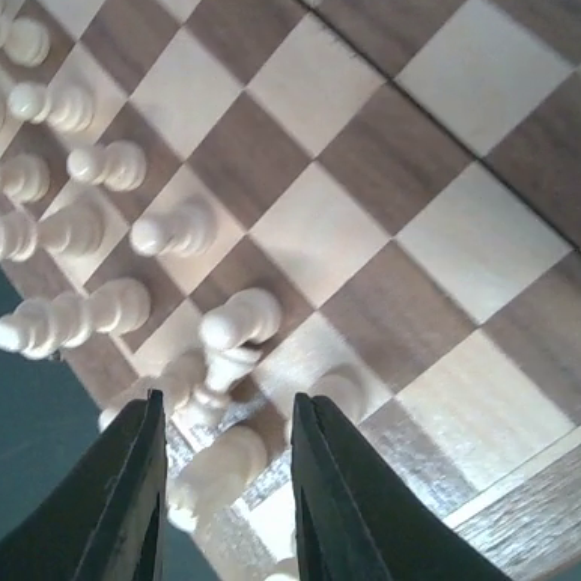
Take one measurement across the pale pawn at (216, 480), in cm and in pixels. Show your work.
Physical size ~ 1.6 cm
Endpoints: (193, 457), (235, 499)
Size in pixels = sqrt((235 - 193)**2 + (499 - 457)**2) = 59 px
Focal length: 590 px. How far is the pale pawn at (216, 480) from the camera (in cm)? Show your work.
Depth = focal length * physical size / size in pixels = 590 * 1.6 / 59 = 16.0 cm
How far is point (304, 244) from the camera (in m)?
0.166
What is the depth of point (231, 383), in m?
0.177
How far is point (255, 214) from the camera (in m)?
0.173
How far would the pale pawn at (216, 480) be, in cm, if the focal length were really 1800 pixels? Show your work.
Depth = focal length * physical size / size in pixels = 1800 * 1.6 / 59 = 48.8 cm
